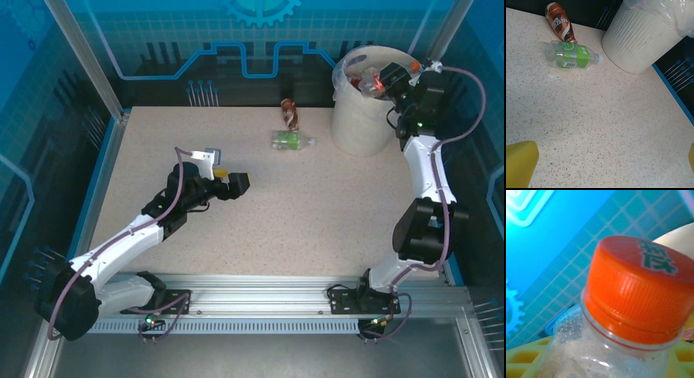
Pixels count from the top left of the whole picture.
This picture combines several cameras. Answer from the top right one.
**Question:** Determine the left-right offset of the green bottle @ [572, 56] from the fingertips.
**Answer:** I'd say 10.4 centimeters left.

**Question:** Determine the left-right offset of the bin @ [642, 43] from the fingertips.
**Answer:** I'd say 9.0 centimeters right.

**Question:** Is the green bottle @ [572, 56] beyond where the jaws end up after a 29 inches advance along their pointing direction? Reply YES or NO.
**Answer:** NO

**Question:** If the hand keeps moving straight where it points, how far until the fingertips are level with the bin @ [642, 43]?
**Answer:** 43.4 centimeters in the pointing direction.

